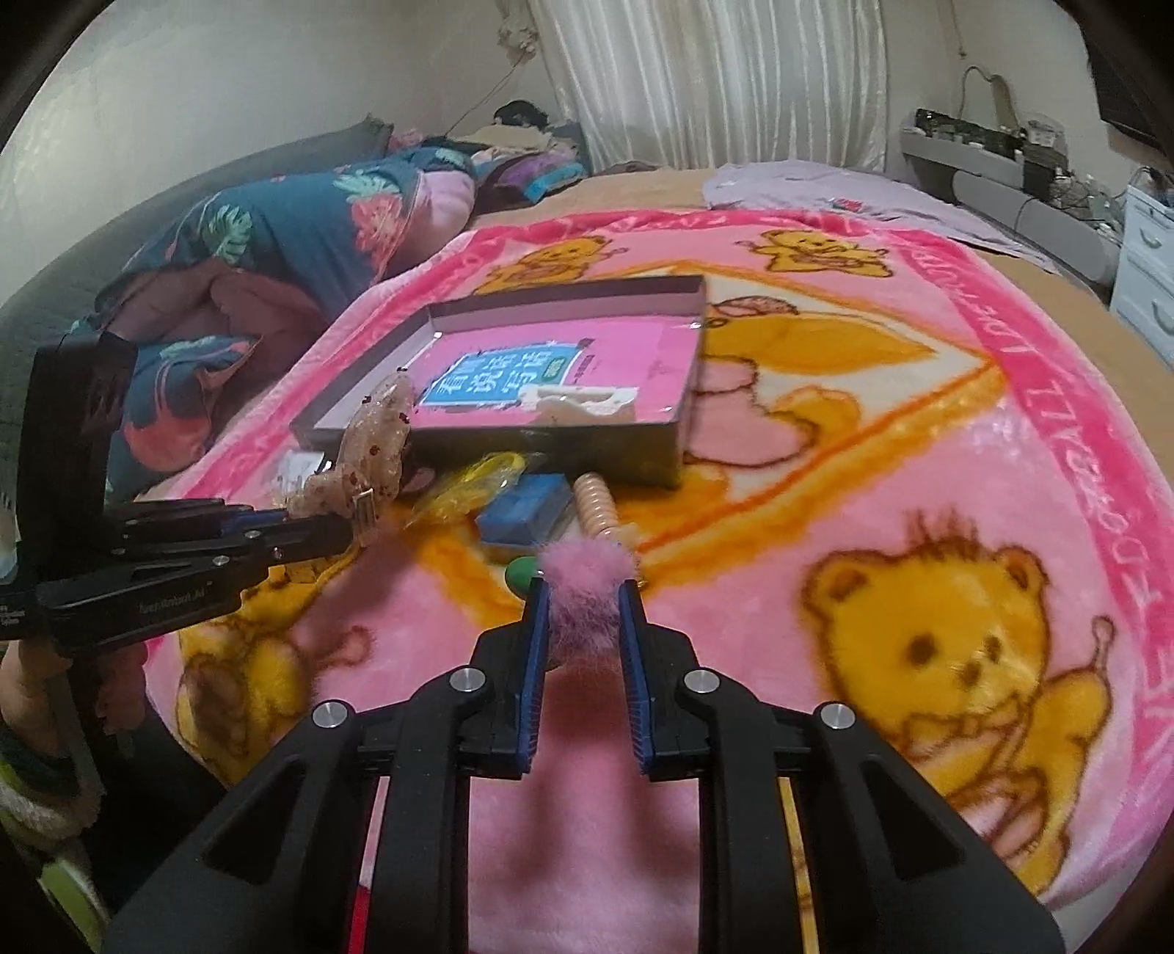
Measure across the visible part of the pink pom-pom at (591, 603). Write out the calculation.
Real span ≈ 3.6 cm
Opposite edges: (584, 539), (598, 663)
Span in the image = sqrt((598 - 584)^2 + (663 - 539)^2) = 125 px
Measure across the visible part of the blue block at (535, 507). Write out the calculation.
Real span ≈ 4.9 cm
Opposite edges: (490, 545), (566, 482)
Span in the image = sqrt((566 - 490)^2 + (545 - 482)^2) = 99 px
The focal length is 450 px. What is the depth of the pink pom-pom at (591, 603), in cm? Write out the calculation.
Depth = focal length * real span / span in the image = 450 * 3.6 / 125 = 13.0 cm
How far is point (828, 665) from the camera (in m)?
0.14
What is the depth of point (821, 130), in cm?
174.3
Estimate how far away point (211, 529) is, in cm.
16.1
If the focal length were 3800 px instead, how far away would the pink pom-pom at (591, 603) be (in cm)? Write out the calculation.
Depth = focal length * real span / span in the image = 3800 * 3.6 / 125 = 109.4 cm
